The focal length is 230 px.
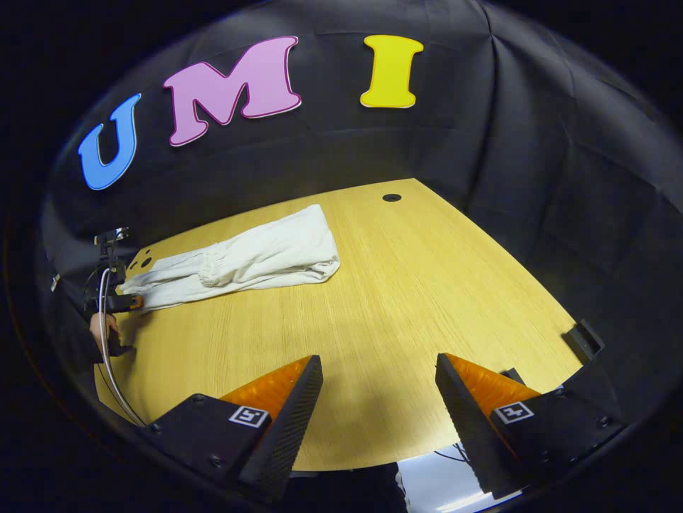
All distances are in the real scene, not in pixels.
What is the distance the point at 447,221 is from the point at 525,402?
50.4 centimetres

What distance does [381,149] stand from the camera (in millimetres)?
600

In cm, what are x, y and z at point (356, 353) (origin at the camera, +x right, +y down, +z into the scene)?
(1.6, 14.9, 28.4)

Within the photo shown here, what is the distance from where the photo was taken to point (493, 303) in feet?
0.977

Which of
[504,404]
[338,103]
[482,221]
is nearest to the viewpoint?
[504,404]

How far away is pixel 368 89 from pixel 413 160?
1.000 ft

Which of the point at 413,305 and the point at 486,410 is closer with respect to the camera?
the point at 486,410

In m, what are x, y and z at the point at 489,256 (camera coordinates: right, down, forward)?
(0.291, -0.003, 0.380)

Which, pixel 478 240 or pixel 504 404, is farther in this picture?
pixel 478 240

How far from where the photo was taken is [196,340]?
0.325 m

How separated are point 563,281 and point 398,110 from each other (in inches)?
30.57

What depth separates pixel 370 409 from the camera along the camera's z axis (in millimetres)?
215

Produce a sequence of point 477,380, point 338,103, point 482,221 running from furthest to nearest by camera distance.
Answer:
1. point 482,221
2. point 338,103
3. point 477,380

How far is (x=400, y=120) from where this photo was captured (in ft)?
1.714

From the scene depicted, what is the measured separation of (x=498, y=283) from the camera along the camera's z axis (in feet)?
1.067

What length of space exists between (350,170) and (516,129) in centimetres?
53.8

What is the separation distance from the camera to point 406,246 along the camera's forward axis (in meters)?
0.445

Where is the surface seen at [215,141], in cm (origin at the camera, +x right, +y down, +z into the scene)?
(-34.8, -33.9, 46.0)

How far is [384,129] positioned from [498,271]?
0.515 m

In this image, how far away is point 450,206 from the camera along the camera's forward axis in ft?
1.789

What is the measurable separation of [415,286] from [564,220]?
0.530 meters

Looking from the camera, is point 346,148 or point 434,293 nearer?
point 434,293

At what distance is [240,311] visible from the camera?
37.1cm
